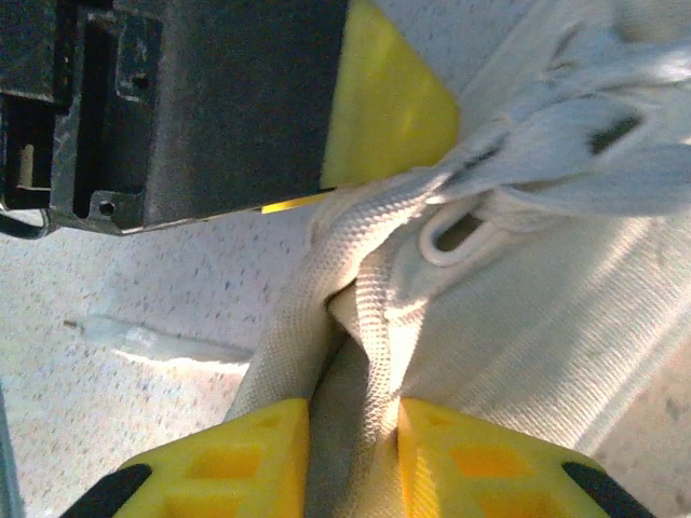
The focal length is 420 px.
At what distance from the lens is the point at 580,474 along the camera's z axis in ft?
0.197

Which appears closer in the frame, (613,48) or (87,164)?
(87,164)

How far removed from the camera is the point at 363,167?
3.34 inches

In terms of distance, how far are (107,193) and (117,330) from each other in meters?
0.205

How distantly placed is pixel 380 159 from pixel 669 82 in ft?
0.339

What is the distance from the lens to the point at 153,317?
0.244m

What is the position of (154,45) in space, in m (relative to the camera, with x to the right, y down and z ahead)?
(-0.036, -0.041, 0.079)

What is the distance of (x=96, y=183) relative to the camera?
0.284 ft

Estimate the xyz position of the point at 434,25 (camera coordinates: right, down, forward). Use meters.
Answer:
(0.042, -0.114, 0.201)

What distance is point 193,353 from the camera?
218mm

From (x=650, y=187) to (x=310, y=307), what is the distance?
0.097m

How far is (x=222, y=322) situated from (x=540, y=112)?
0.549ft

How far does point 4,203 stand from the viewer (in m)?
0.085

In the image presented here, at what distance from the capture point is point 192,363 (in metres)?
0.216

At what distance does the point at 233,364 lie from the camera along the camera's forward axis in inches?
7.93

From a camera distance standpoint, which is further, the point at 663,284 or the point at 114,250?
the point at 114,250

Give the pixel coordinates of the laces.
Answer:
(551, 153)

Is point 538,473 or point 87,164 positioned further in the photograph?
point 87,164
